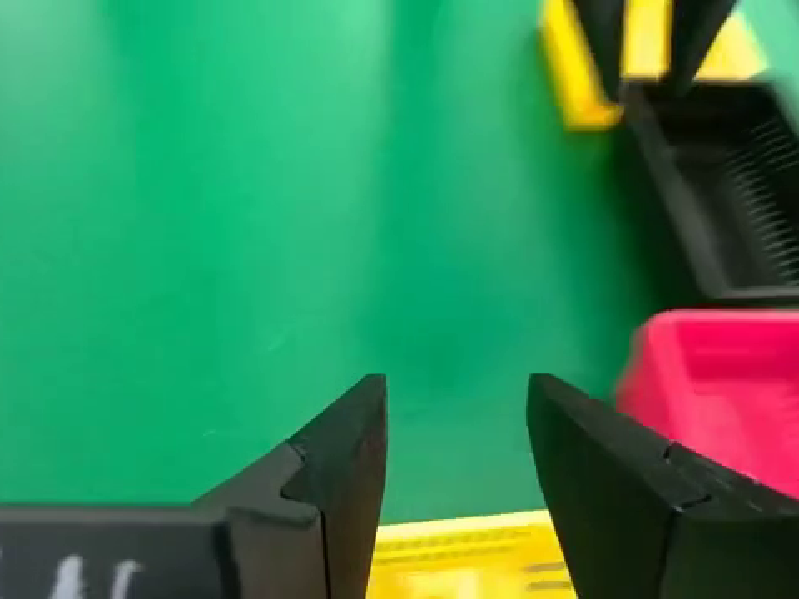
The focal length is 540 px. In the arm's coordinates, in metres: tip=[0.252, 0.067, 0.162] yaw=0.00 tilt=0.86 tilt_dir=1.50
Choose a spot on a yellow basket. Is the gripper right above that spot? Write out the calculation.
Yellow basket: pixel (466, 558)
Going straight down, the gripper lands at: (401, 507)
Offset right in the image ~ 0.027 m
Offset up in the image ~ -0.022 m
Image right, in the arm's axes = (cos(yaw), sin(yaw)) = (cos(0.00), sin(0.00)) = (1.000, 0.000)
Image up, in the arm's axes = (-sin(yaw), cos(yaw)) = (0.000, 1.000)
Move = offset right * image right + offset up * image up = 0.027 * (1.000, 0.000) + (-0.022) * (0.000, 1.000) = (0.027, -0.022) m
Target = tip + move = (0.252, 0.067) + (0.027, -0.022) = (0.279, 0.045) m
Length of the move = sqrt(0.027**2 + (-0.022)**2) = 0.035 m
Lined up (within 0.02 m)? 0.035 >= 0.02, so no
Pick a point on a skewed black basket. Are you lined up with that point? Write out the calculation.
Skewed black basket: pixel (774, 247)
Going straight down, the gripper lands at: (401, 507)
Offset right in the image ~ 0.221 m
Offset up in the image ~ 0.146 m
Image right, in the arm's axes = (cos(yaw), sin(yaw)) = (cos(0.00), sin(0.00)) = (1.000, 0.000)
Image up, in the arm's axes = (-sin(yaw), cos(yaw)) = (0.000, 1.000)
Move = offset right * image right + offset up * image up = 0.221 * (1.000, 0.000) + 0.146 * (0.000, 1.000) = (0.221, 0.146) m
Target = tip + move = (0.252, 0.067) + (0.221, 0.146) = (0.473, 0.213) m
Length of the move = sqrt(0.221**2 + 0.146**2) = 0.265 m
Lined up (within 0.02 m)? 0.265 >= 0.02, so no
